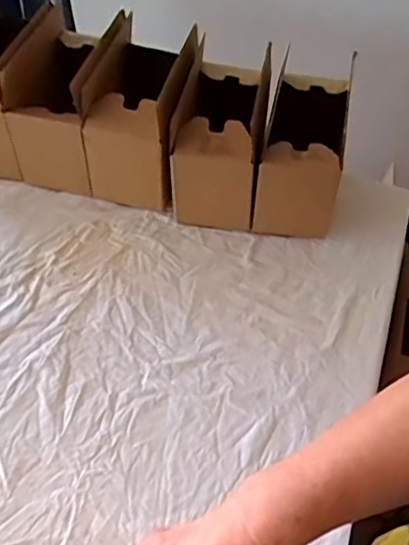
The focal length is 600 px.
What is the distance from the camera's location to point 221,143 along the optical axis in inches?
29.82

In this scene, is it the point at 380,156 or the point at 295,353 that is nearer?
the point at 295,353

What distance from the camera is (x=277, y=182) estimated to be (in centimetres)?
77.9

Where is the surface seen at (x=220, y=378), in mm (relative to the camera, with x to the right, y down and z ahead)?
(19, 128, 721)

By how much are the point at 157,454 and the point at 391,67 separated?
29.59 inches

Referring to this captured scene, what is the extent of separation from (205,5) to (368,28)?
0.404 metres

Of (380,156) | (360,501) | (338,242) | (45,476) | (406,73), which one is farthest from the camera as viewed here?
(380,156)

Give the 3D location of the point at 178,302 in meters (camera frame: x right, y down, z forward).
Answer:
(-0.034, 0.040, 0.792)

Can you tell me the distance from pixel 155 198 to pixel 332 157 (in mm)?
255

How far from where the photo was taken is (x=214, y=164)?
2.538ft

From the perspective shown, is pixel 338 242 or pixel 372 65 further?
pixel 372 65

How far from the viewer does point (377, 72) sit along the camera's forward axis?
1044 mm

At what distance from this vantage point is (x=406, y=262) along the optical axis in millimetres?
934

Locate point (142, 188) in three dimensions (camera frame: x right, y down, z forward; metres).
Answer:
(-0.088, -0.118, 0.858)

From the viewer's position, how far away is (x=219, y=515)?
1.168 feet

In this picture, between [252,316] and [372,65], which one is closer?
[252,316]

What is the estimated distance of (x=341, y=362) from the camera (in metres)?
0.738

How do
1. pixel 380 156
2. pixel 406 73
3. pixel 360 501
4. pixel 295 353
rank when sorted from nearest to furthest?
pixel 360 501
pixel 295 353
pixel 406 73
pixel 380 156

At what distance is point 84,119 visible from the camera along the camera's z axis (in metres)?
0.791

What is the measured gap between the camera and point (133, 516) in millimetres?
617

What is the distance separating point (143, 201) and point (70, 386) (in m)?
0.299

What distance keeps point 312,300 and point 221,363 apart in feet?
0.506

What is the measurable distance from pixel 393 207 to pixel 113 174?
42.0 cm
